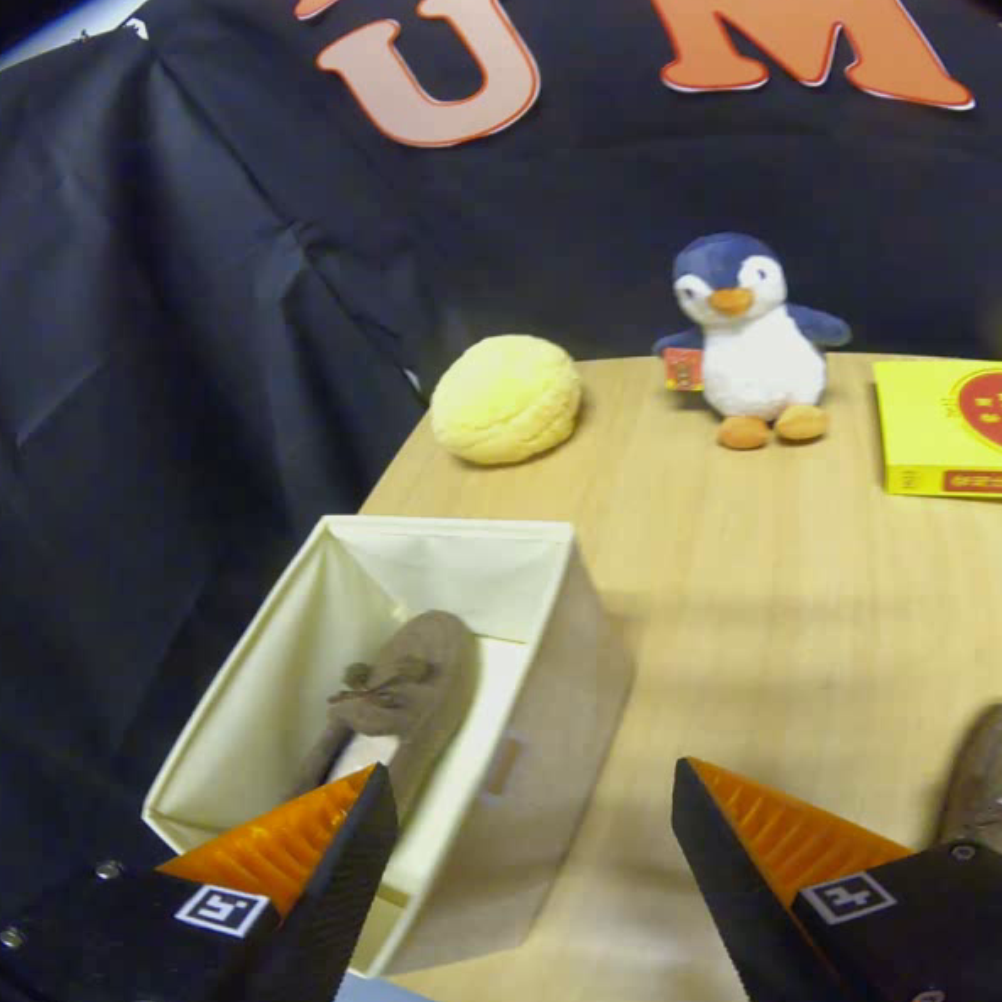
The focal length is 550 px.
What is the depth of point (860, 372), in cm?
51.5
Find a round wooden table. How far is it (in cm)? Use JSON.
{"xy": [786, 629], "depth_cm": 36.9}
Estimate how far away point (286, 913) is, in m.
0.07
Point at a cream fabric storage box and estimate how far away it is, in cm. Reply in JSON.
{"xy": [541, 713], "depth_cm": 24.5}
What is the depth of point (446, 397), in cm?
53.4
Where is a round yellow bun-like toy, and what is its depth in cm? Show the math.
Location: (504, 399)
Endpoints: (430, 400), (580, 400)
Size in pixels = 580 - 430 = 150 px
Actual size ~ 15.2 cm
Depth = focal length * actual size / size in pixels = 550 * 15.2 / 150 = 55.7 cm
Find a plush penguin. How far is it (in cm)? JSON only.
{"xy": [752, 340], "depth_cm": 43.2}
